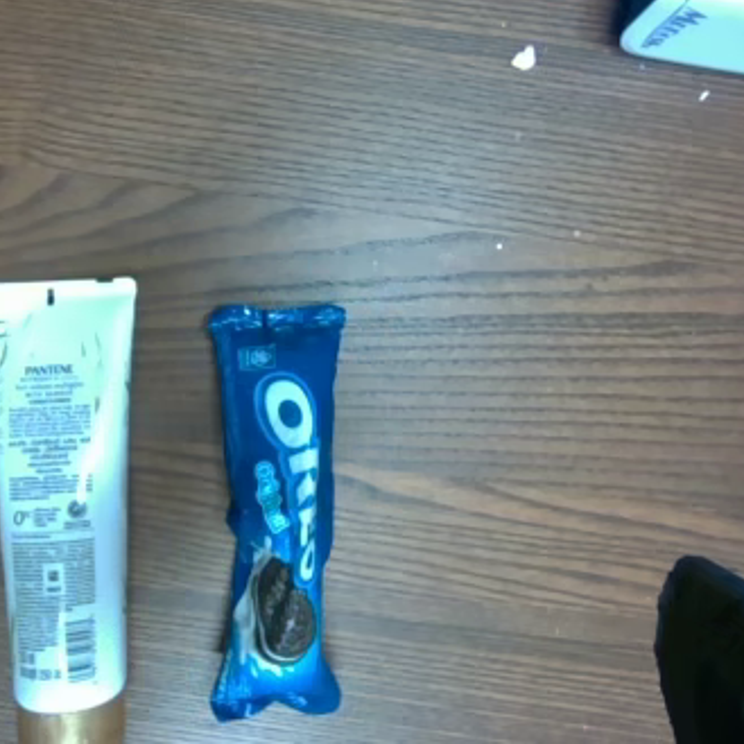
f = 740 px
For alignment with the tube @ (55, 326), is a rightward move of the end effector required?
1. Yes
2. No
2
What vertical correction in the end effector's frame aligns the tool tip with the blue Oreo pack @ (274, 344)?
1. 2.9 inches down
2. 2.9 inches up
1
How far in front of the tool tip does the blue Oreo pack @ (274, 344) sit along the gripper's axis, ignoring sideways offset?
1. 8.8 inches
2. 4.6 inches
1
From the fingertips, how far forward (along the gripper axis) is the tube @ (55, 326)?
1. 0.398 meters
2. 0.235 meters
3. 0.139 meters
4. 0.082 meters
2
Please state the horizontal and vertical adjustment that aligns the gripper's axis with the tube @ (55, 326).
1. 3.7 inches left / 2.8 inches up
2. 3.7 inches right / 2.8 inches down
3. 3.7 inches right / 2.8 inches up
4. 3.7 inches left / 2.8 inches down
4
